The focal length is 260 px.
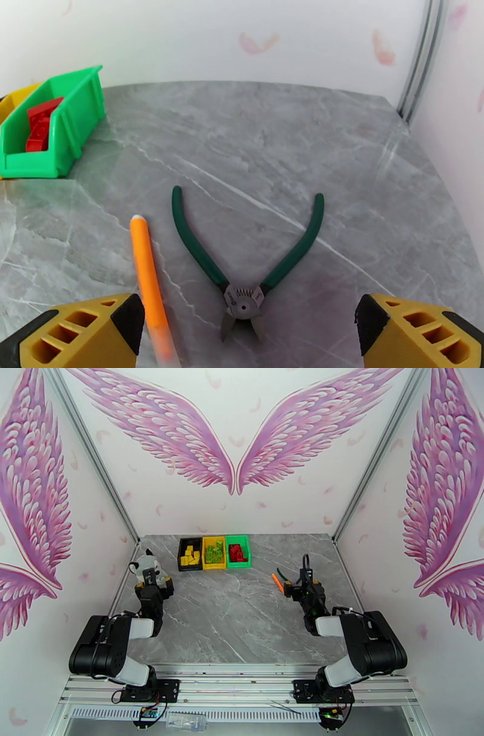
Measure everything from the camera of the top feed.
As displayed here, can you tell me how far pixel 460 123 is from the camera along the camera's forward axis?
0.280m

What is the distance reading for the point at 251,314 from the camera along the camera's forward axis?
15.5 cm

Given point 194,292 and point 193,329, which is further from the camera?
point 194,292

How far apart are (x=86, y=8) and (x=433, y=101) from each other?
641 mm

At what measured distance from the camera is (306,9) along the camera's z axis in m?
0.322

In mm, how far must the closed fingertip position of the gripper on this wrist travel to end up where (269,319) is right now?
87

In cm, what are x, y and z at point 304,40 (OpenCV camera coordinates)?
(9.0, -23.7, 36.3)

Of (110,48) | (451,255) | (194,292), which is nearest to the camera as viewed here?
(194,292)

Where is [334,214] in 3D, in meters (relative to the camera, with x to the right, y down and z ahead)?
(0.079, 0.027, 0.230)

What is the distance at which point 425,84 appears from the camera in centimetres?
35.6

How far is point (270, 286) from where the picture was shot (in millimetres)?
172

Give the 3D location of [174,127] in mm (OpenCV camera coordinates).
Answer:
(-96, -73, 314)

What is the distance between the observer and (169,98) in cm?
37.0

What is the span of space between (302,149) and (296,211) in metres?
0.092

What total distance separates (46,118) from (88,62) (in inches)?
7.87

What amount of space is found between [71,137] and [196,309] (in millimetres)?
236

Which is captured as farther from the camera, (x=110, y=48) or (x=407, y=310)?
(x=110, y=48)

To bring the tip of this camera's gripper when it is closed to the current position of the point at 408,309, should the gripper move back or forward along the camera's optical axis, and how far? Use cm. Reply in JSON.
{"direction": "back", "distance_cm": 2.0}

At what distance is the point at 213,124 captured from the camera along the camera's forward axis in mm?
321

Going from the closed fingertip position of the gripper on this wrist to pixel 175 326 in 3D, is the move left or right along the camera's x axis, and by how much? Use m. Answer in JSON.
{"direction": "left", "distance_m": 0.054}

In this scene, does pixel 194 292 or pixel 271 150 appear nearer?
pixel 194 292

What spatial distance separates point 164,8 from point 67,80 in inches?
7.47

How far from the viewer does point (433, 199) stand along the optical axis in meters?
0.249

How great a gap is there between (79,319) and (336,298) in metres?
0.172

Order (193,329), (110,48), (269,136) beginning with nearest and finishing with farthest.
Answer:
1. (193,329)
2. (269,136)
3. (110,48)

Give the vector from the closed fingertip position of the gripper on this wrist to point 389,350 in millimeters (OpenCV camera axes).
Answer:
(47, 9, -26)

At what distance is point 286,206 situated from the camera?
0.235 meters
